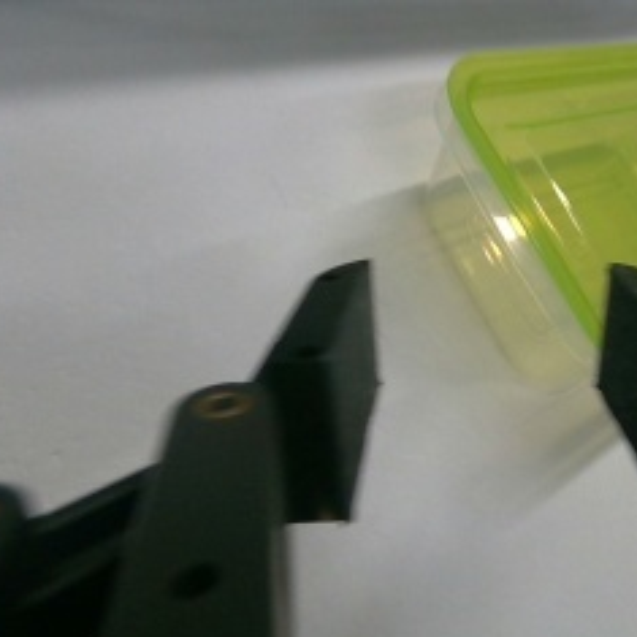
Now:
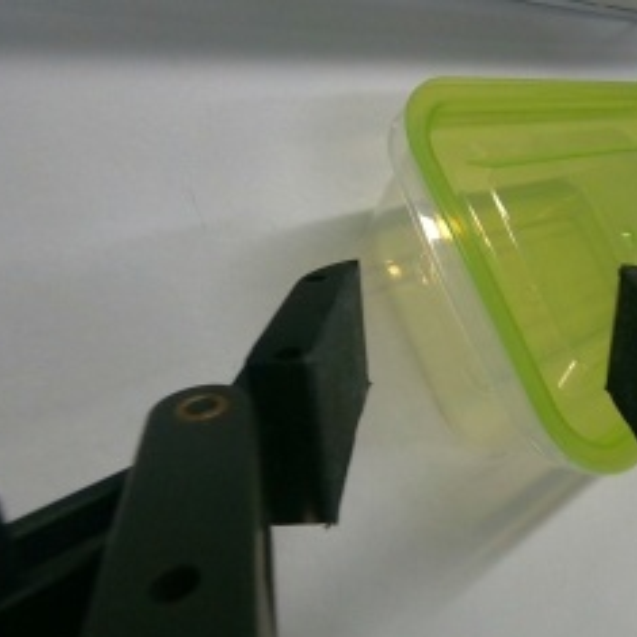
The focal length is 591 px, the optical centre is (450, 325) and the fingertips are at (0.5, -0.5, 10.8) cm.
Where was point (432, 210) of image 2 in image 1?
[485, 177]
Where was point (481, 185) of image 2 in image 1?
[524, 150]
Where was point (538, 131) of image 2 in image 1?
[571, 94]
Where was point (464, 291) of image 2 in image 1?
[519, 247]
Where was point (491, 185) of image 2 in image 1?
[534, 149]
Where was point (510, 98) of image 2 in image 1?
[541, 67]
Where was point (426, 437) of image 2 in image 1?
[492, 376]
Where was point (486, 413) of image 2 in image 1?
[545, 354]
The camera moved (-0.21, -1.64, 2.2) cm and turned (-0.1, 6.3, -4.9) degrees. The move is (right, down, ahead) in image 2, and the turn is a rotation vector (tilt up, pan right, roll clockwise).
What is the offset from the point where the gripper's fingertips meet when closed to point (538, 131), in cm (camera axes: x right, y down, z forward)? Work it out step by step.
Match in image 1: (571, 94)
Lens distortion: small
With the camera's turn undone = (571, 94) rotated by (0.1, -6.3, 4.9) degrees = (524, 105)
Disparity in y = 105 - 131 = -26 px
Pixels from centre = 105 - 325 = -220 px
Depth = (focal length * move down - pixels from centre * move ahead) / disparity = (591 * (-1.64) - (-220) * 2.2) / (-26) = (-969.24 - (-484)) / (-26) = -485.24 / (-26) = 18.7 cm
Right of the camera = (x - centre x) * depth / focal length = (538 - 450) * 18.7 / 591 = 2.8 cm
Down from the camera = (y - centre y) * depth / focal length = (131 - 325) * 18.7 / 591 = -6.1 cm
From the fingertips = (right, down, depth) - fingertips = (2.8, -6.1, 18.7) - (0.5, -0.5, 10.8) = (2.3, -5.6, 7.9) cm
If I closed now, would that point be between the fingertips? no
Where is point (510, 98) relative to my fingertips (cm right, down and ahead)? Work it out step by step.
Match in image 1: (541, 67)
Lens distortion: small
With the camera's turn undone = (541, 67) rotated by (0.1, -6.3, 4.9) degrees = (497, 75)
Disparity in y = 75 - 98 = -23 px
Pixels from centre = 75 - 325 = -250 px
Depth = (focal length * move down - pixels from centre * move ahead) / disparity = (591 * (-1.64) - (-250) * 2.2) / (-23) = (-969.24 - (-550)) / (-23) = -419.24 / (-23) = 18.2 cm
Right of the camera = (x - centre x) * depth / focal length = (510 - 450) * 18.2 / 591 = 1.8 cm
Down from the camera = (y - centre y) * depth / focal length = (98 - 325) * 18.2 / 591 = -7.0 cm
From the fingertips = (right, down, depth) - fingertips = (1.8, -7.0, 18.2) - (0.5, -0.5, 10.8) = (1.3, -6.5, 7.4) cm
If I closed now, would that point be between the fingertips? no
